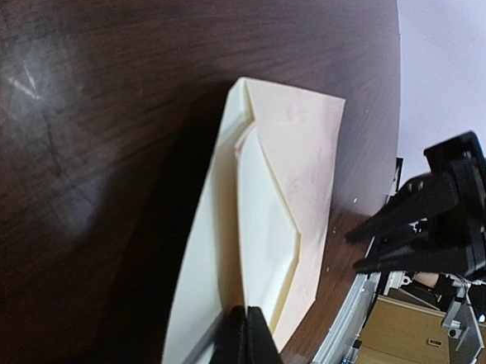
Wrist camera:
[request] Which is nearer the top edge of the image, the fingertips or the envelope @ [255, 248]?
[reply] the envelope @ [255, 248]
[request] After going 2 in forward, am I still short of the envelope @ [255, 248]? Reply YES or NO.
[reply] NO
